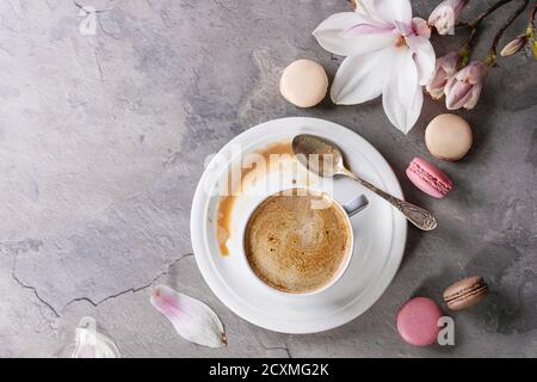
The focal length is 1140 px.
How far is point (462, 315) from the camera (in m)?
0.99
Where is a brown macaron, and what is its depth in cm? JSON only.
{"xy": [465, 293], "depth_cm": 96.5}
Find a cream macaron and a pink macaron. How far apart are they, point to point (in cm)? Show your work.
Cream macaron: at (303, 82), depth: about 97.3 cm
Pink macaron: at (419, 321), depth: about 97.4 cm
Difference across the image: about 22.7 cm
Depth difference = 97.4 - 97.3 = 0.1 cm
Distance = sqrt(difference across the image^2 + depth difference^2) = sqrt(22.7^2 + 0.1^2) = 22.7 cm
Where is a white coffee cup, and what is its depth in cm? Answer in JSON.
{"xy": [346, 213], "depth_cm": 94.3}
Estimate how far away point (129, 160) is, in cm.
100.4
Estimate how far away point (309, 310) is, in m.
0.95
